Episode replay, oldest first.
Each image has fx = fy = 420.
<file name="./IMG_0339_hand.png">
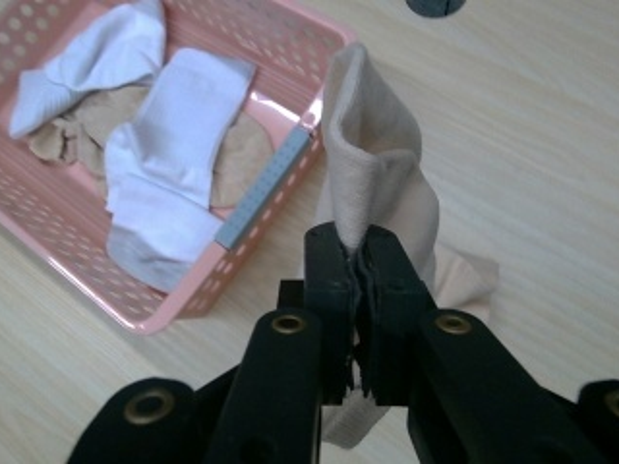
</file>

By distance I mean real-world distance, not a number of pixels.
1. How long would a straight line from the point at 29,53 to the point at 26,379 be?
approximately 274 millimeters
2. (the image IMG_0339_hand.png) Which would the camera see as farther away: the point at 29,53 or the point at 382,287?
the point at 29,53
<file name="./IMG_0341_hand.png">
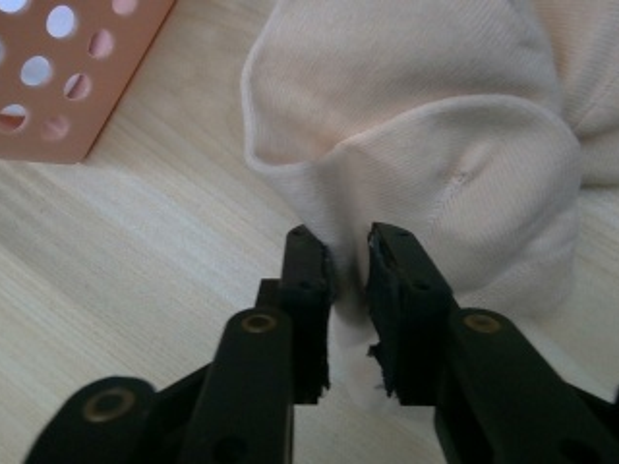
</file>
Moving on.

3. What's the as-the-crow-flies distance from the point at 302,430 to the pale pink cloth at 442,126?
approximately 109 millimeters
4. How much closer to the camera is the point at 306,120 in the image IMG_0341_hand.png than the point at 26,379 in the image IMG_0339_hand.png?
212 millimeters
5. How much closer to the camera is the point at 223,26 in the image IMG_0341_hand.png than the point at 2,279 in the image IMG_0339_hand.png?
193 millimeters
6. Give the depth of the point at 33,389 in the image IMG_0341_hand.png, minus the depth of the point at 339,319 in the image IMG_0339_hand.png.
87 millimeters
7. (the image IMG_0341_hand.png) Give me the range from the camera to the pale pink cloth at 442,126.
approximately 88 millimeters
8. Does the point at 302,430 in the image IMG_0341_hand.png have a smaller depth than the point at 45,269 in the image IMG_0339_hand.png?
yes
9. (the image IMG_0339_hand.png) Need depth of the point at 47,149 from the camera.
approximately 344 millimeters
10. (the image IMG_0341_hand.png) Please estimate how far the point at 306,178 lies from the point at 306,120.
approximately 20 millimeters
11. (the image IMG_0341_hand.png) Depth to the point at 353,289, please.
approximately 106 millimeters
